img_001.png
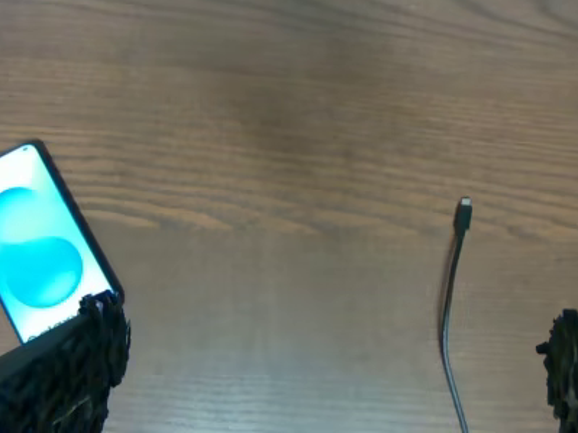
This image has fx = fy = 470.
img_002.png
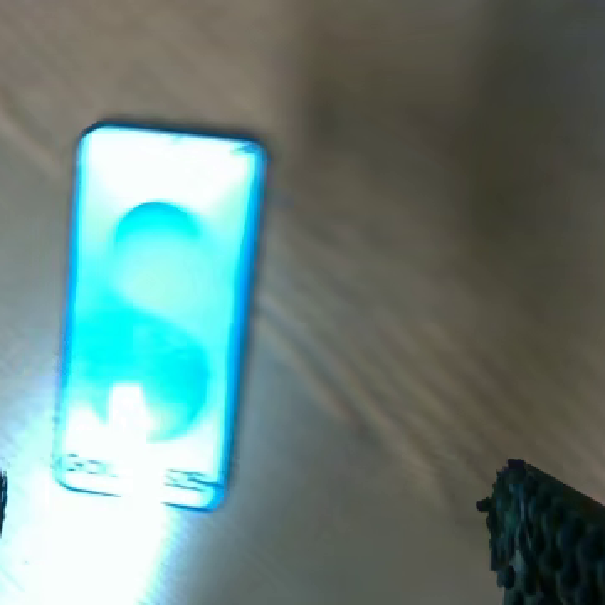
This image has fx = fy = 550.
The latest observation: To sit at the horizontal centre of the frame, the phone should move right.
